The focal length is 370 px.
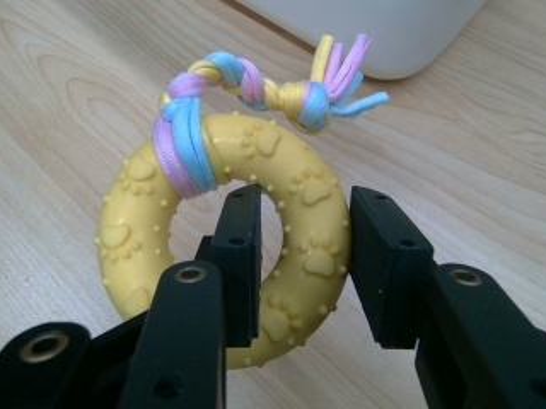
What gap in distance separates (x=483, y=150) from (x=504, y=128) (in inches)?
0.84

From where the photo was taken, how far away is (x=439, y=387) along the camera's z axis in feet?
0.218

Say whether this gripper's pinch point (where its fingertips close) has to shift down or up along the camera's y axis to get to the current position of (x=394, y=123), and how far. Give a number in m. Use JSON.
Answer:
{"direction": "up", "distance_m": 0.053}

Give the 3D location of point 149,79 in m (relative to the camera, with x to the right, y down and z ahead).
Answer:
(-0.075, -0.076, 0.224)

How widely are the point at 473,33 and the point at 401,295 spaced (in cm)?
23.6

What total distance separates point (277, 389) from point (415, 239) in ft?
0.377

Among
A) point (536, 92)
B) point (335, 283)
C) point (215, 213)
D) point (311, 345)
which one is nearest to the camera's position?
point (335, 283)

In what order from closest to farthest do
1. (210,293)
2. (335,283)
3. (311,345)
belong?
(210,293), (335,283), (311,345)

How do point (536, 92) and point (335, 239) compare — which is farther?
point (536, 92)

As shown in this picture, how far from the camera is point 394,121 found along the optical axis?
0.697ft

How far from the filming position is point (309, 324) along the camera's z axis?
0.299ft

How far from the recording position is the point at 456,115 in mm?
215

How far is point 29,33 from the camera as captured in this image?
24.0 cm

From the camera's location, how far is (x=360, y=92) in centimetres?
22.1

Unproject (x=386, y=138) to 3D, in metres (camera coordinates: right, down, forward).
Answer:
(0.064, -0.037, 0.208)

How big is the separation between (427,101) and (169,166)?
0.587 feet

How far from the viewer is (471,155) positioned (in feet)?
0.669

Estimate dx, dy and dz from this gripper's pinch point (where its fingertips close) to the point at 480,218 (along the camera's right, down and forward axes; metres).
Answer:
(0.097, 0.001, 0.077)

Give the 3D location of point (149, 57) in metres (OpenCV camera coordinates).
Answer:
(-0.077, -0.092, 0.231)

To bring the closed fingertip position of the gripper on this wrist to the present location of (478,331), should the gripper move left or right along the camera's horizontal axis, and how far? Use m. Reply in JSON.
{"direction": "right", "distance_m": 0.022}

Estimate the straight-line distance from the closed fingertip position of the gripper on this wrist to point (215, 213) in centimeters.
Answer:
8.6

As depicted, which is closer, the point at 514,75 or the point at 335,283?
the point at 335,283

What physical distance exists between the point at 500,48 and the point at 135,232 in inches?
10.03

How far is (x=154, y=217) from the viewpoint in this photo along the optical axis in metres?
0.096

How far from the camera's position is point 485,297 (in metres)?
0.064

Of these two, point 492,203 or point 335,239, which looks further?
point 492,203

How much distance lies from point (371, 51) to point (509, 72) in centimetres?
9.8
